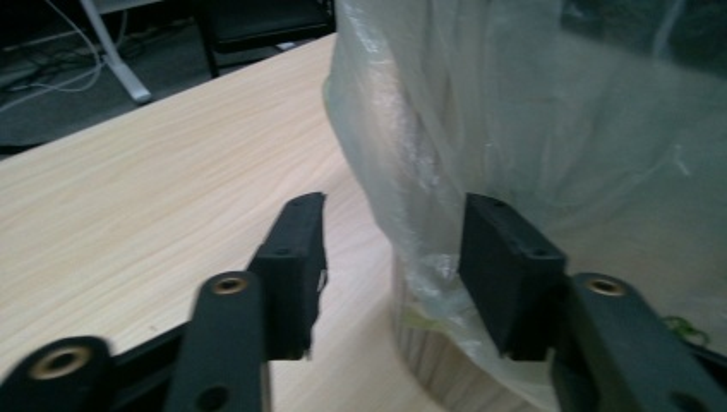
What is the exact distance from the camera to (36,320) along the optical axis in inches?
11.18

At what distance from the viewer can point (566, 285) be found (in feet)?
0.239

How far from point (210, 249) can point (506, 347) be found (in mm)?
300

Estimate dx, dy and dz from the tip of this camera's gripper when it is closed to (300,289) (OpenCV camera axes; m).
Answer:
(-0.022, 0.009, -0.037)

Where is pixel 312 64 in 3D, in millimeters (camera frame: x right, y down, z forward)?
(-76, -214, 560)

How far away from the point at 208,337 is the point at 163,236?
0.325 meters

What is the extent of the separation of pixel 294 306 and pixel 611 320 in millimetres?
57

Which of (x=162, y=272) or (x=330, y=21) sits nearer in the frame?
(x=162, y=272)

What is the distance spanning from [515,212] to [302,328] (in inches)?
2.29

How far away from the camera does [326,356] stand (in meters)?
0.267

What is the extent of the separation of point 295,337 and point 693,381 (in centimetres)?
6.5

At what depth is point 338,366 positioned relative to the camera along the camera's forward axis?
0.863 feet

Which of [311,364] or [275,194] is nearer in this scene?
[311,364]

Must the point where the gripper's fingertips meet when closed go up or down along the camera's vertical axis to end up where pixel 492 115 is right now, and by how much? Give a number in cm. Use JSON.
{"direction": "up", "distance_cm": 3.6}

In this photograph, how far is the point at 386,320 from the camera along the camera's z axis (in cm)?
28.6

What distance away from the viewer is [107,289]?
0.990 ft

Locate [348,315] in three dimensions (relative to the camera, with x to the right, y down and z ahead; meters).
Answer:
(-0.011, 0.084, 0.289)

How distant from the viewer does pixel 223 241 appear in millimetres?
336

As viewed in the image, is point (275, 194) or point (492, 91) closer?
point (492, 91)

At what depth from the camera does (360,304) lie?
0.295 metres

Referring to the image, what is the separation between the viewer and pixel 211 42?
1149mm

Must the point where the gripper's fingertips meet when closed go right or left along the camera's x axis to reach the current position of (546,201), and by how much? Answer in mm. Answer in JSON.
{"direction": "right", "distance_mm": 44}

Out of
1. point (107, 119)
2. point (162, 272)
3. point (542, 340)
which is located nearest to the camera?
point (542, 340)

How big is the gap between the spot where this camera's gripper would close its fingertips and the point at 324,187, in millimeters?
276

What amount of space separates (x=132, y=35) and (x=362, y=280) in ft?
7.664

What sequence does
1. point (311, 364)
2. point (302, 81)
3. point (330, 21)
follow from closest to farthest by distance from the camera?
point (311, 364) → point (302, 81) → point (330, 21)

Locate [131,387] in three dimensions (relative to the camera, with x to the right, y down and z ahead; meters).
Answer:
(-0.039, 0.030, 0.062)
